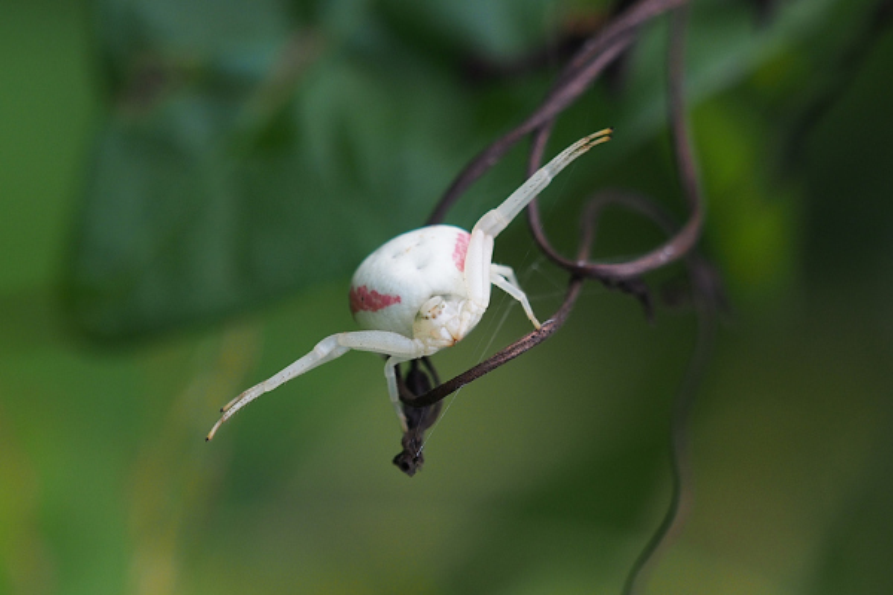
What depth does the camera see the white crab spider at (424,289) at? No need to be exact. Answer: 5 centimetres.
